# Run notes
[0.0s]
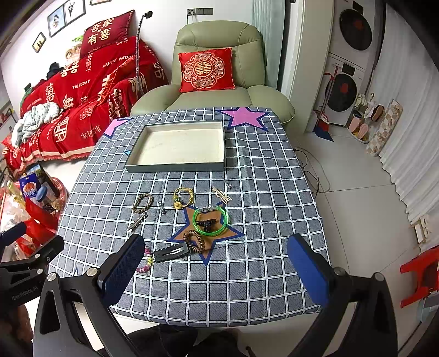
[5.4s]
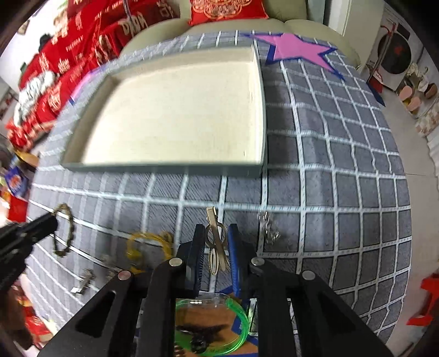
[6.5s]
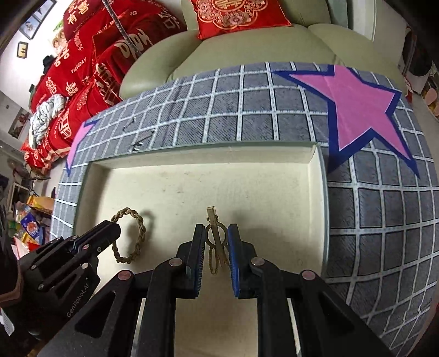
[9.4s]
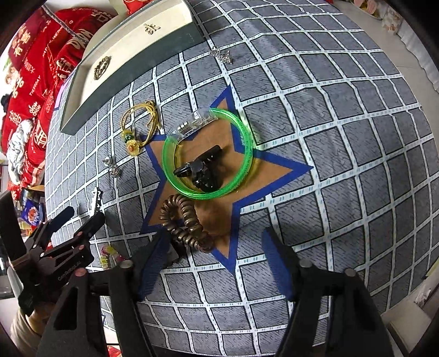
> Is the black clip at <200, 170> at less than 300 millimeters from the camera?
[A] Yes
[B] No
A
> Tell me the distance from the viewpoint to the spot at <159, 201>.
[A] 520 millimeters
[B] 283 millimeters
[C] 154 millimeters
C
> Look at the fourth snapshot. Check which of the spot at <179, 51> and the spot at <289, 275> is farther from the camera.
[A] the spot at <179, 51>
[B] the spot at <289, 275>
A
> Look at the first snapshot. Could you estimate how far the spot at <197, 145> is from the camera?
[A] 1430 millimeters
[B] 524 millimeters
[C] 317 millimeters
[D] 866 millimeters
B
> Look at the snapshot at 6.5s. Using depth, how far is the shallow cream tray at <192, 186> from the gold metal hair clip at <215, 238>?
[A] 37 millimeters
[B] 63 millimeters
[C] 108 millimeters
B
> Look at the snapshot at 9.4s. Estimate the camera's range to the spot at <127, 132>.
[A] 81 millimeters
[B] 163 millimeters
B
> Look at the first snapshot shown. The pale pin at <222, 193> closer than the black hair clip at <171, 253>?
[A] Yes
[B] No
B
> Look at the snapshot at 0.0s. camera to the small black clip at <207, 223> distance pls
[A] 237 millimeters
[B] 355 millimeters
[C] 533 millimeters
B
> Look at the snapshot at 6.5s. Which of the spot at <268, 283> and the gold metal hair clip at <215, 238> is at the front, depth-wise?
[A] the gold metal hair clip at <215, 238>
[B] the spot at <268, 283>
B
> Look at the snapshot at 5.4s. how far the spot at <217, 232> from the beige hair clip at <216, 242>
7 millimeters
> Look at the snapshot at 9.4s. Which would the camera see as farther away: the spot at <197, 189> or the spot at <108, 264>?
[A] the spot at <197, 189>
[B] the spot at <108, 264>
B
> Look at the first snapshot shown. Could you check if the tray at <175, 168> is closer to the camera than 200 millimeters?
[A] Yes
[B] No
B
